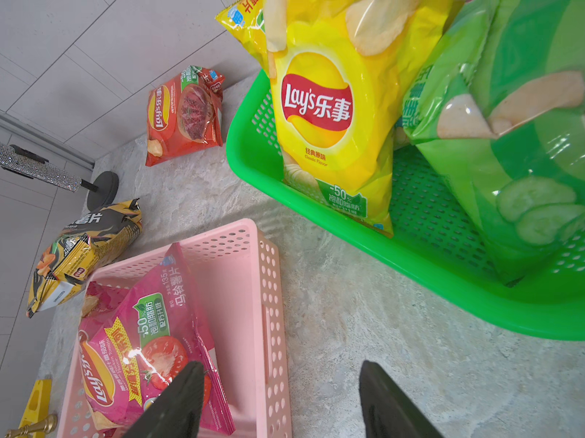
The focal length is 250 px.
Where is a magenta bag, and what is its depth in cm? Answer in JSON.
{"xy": [144, 327], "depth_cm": 29.1}
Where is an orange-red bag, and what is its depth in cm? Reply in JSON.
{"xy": [185, 101], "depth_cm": 43.4}
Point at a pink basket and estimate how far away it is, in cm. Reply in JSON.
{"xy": [231, 256], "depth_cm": 37.6}
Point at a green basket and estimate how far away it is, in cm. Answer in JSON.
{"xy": [541, 304], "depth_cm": 14.9}
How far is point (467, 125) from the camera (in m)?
0.137
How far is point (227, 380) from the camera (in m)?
0.328
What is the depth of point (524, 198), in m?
0.171
